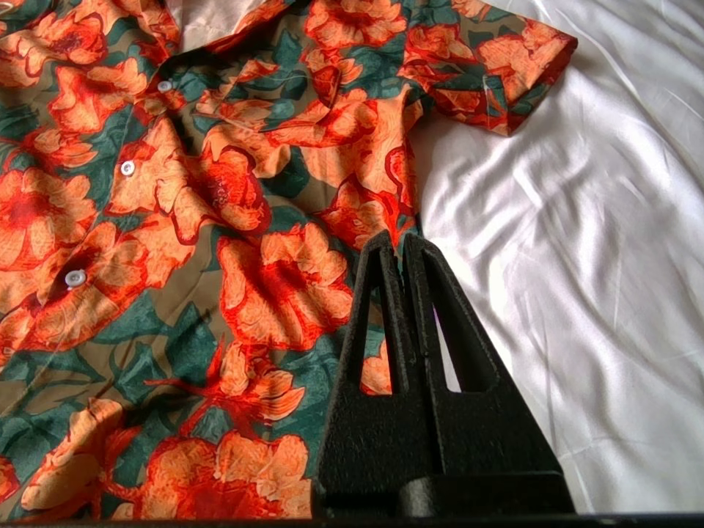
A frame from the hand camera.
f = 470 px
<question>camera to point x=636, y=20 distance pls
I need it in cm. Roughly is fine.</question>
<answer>It's roughly 46 cm from the lens.</answer>
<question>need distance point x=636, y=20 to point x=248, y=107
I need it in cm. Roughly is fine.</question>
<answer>roughly 40 cm</answer>
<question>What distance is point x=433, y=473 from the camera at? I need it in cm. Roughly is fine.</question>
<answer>7 cm or so.</answer>
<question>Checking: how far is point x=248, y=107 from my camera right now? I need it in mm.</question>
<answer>About 421 mm.</answer>
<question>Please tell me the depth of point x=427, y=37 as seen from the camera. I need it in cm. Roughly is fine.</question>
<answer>That's 45 cm.</answer>
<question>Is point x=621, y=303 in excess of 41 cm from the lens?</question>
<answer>No.</answer>
